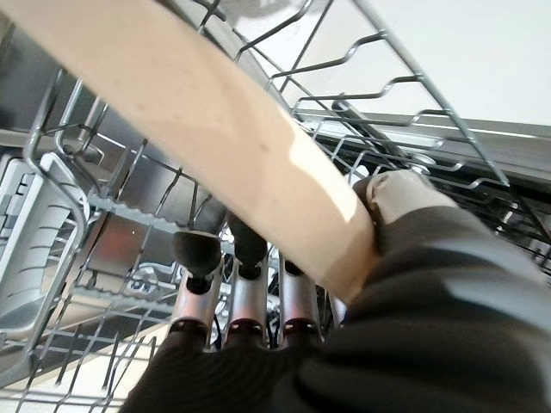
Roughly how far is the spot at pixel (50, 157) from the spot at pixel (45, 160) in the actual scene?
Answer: 0.4 centimeters
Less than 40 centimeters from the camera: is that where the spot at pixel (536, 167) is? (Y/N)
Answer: Y
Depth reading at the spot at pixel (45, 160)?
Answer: 18.6 centimeters
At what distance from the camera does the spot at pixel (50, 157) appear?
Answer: 18.6 centimeters
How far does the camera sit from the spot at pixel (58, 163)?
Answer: 18.8 centimeters
